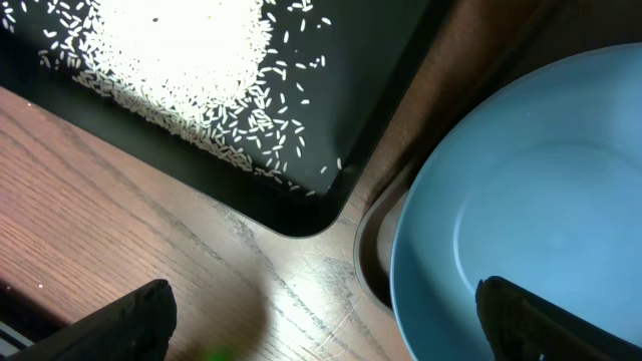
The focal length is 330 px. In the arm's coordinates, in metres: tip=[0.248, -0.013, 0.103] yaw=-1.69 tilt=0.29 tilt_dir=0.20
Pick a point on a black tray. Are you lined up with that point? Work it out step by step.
Black tray: pixel (375, 43)
Going straight down, the gripper lands at: (335, 219)
Offset right in the image: about 0.019 m
Offset up in the image: about 0.095 m
Image right, in the arm's axes = (cos(yaw), sin(yaw)) = (cos(-1.69), sin(-1.69)) = (-0.119, -0.993)
Image up, in the arm's axes = (-sin(yaw), cos(yaw)) = (0.993, -0.119)
Move = offset right * image right + offset up * image up = 0.019 * (-0.119, -0.993) + 0.095 * (0.993, -0.119) = (0.092, -0.030) m
Target = tip + move = (0.248, -0.013) + (0.092, -0.030) = (0.340, -0.043) m
Length of the move = sqrt(0.092^2 + (-0.030)^2) = 0.097 m
Lined up (within 0.02 m)? 0.097 >= 0.02, so no
